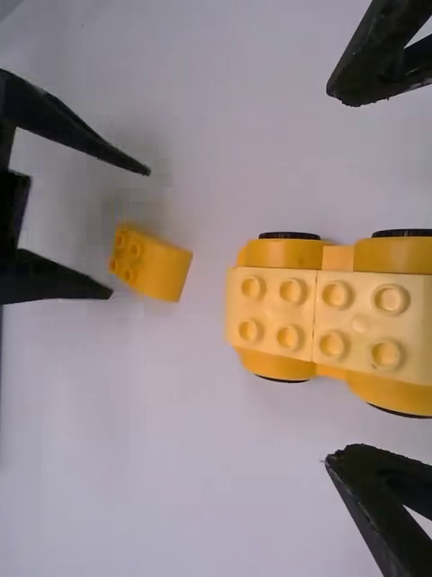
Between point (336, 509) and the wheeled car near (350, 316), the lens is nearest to the wheeled car near (350, 316).
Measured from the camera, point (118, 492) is 25.2 cm away.
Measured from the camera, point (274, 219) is 17.4 cm away.
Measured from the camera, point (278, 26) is 17.3 cm away.
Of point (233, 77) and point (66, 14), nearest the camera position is point (233, 77).
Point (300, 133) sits 16.6 cm from the camera.
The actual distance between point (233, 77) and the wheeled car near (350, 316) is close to 15.0 cm.
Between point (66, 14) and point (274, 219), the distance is 29.0 cm.
